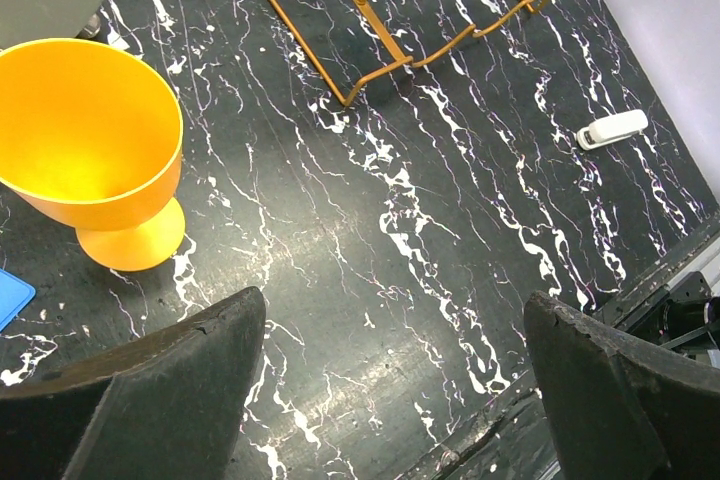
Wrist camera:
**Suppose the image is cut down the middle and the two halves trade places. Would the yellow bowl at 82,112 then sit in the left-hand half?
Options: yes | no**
no

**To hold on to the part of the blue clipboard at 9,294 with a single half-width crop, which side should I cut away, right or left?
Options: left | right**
right

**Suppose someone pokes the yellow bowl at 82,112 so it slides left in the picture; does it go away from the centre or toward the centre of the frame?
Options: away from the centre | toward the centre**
away from the centre

